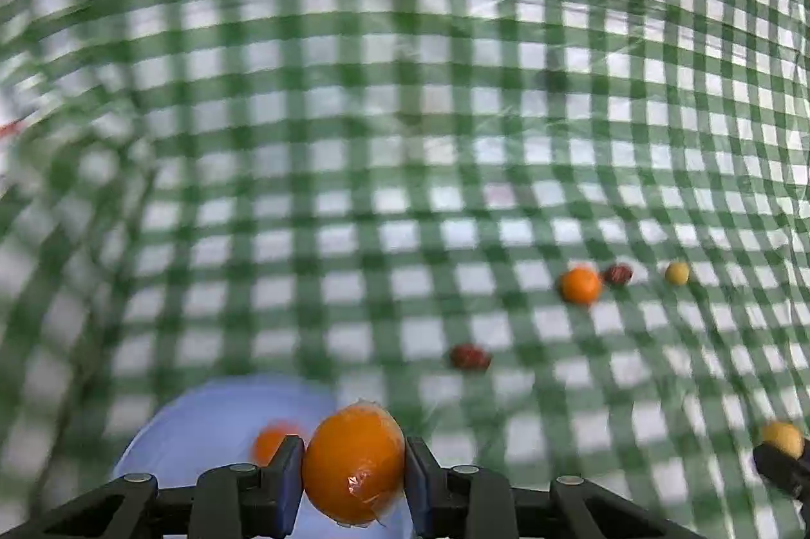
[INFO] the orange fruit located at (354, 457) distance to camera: 5.1 in
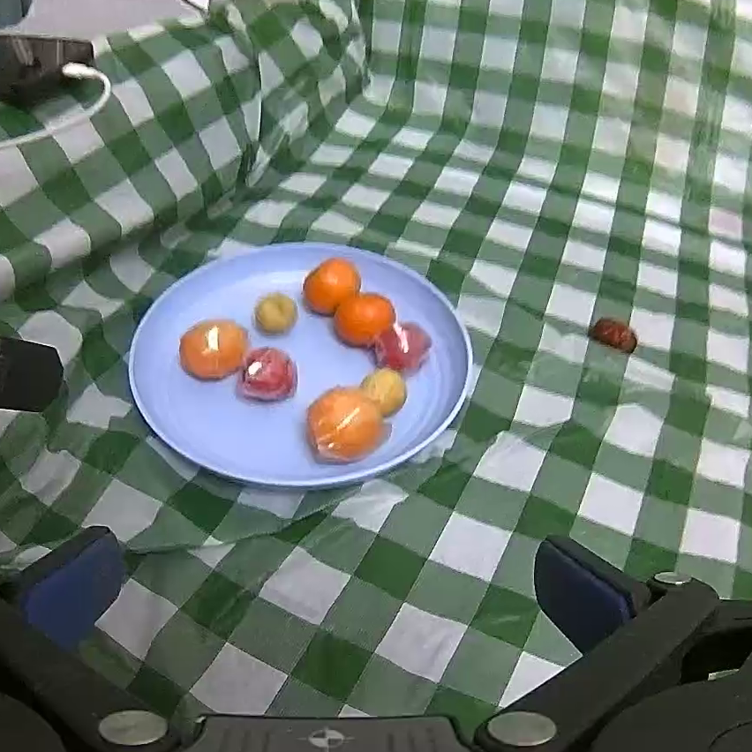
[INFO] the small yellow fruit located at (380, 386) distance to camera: 14.2 in
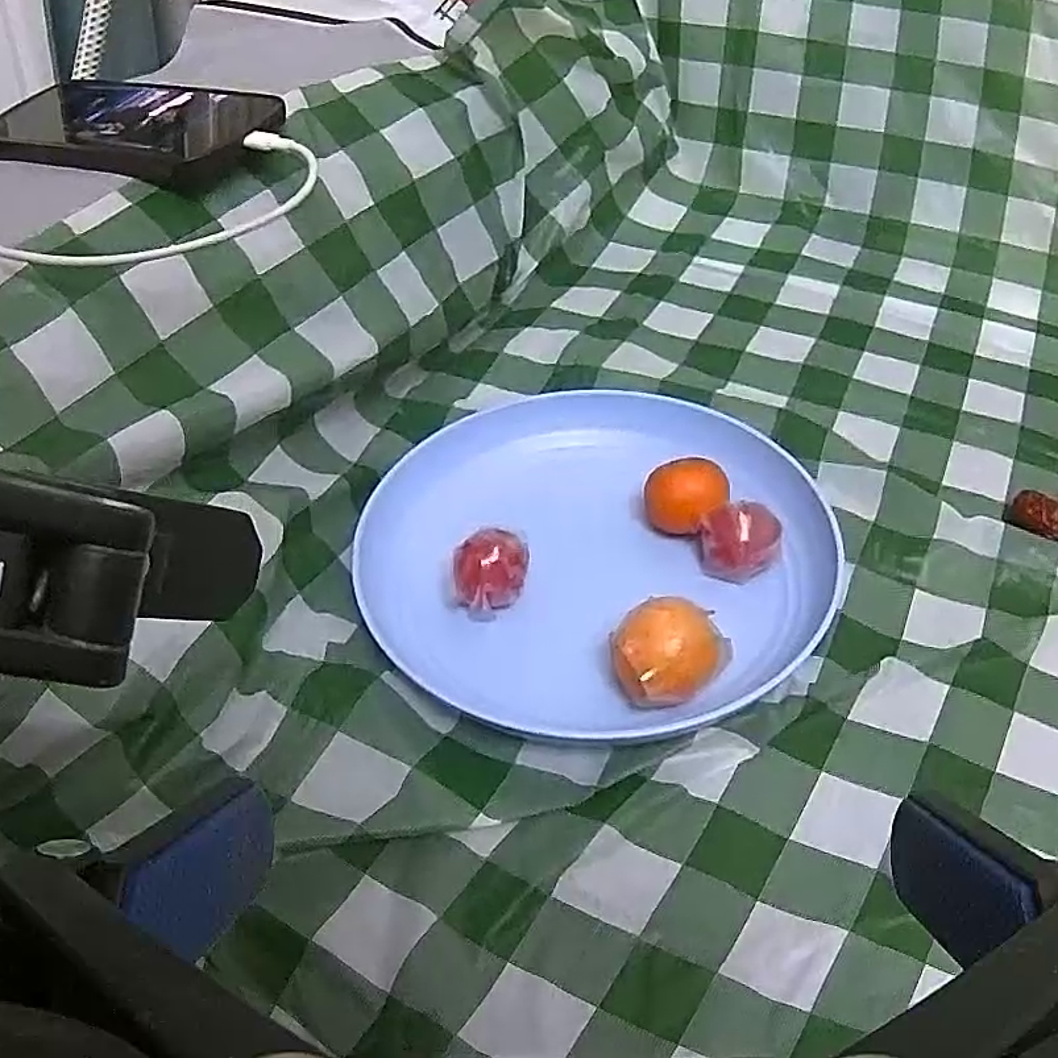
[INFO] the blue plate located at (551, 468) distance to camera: 17.9 in
